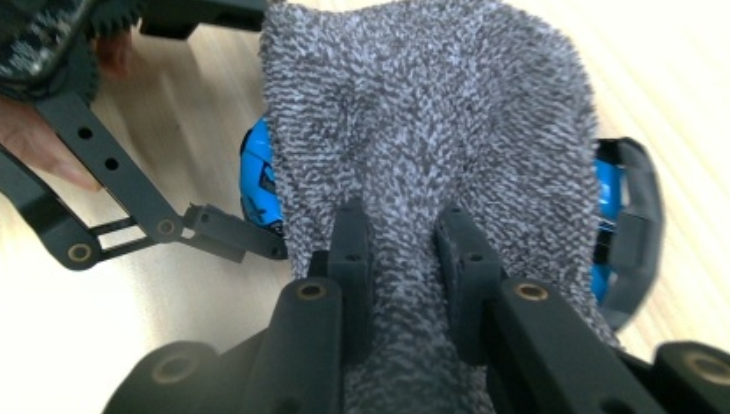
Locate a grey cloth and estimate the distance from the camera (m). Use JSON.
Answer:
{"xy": [432, 137], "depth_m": 0.098}

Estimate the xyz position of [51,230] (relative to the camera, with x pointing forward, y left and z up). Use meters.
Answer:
(0.099, 0.082, -0.006)

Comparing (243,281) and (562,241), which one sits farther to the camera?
(243,281)

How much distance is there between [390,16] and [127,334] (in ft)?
0.51

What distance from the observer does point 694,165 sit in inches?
6.29

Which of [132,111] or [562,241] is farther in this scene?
[132,111]

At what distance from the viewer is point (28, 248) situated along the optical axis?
0.16 m

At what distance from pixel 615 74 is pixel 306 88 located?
0.494ft

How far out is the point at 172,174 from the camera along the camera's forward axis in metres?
0.17

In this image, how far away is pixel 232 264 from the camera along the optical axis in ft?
0.52

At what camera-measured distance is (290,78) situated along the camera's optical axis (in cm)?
9.7

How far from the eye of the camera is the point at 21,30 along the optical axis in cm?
9.4

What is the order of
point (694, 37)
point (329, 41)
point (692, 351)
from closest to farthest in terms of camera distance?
point (692, 351), point (329, 41), point (694, 37)

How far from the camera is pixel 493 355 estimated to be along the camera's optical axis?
2.62 inches

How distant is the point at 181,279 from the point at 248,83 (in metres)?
0.09

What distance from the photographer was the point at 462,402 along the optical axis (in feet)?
0.24

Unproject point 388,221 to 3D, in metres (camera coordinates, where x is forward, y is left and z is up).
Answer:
(0.091, -0.006, -0.004)

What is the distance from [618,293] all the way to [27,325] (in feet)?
0.73
